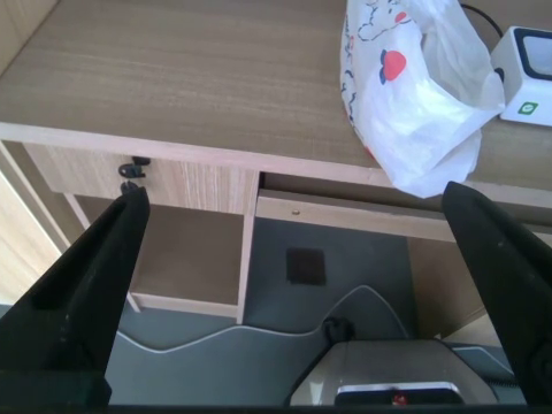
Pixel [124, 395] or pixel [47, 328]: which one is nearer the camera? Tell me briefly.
Weighing pixel [124, 395] against pixel [47, 328] for camera distance, the nearer is pixel [47, 328].
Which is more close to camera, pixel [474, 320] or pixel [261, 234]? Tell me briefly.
Measured from the camera, the closer of pixel [474, 320] and pixel [261, 234] is pixel [474, 320].
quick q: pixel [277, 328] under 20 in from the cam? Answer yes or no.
No.
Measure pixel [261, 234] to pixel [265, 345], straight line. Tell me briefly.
In the real scene, pixel [261, 234] and pixel [265, 345] are separated by 13.1 in, point to point.
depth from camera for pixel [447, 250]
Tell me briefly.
Along the camera's viewing axis, pixel [447, 250] is 37.8 in out.
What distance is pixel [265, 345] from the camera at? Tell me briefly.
From the viewpoint of this photo, pixel [265, 345] is 38.2 in away.
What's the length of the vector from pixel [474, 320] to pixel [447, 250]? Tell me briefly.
Pixel [474, 320] and pixel [447, 250] are 7.5 in apart.
